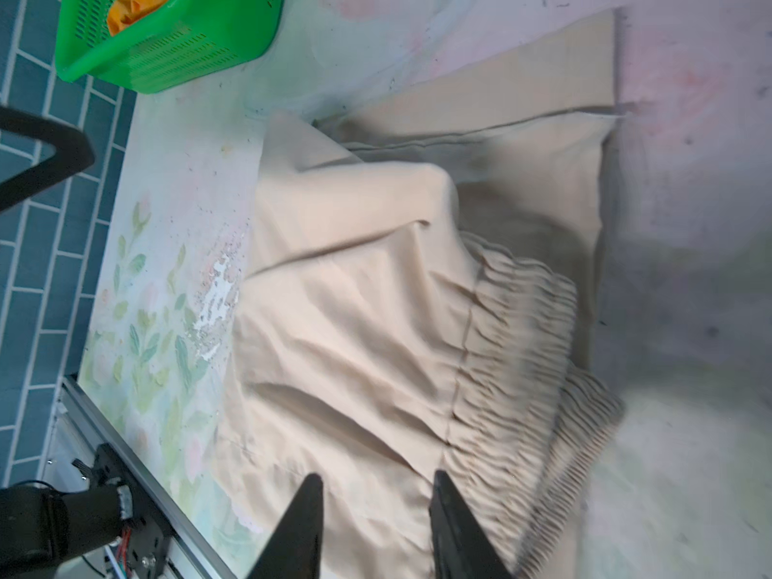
Operator: To hold on to the green perforated basket at <181, 54> for as long as possible while panning, which way should the camera go, right or left?
Robot: left
Operator: Does a leftward nudge carry the green perforated basket at <181, 54> toward the centre or away from the centre of the image?
Robot: away from the centre
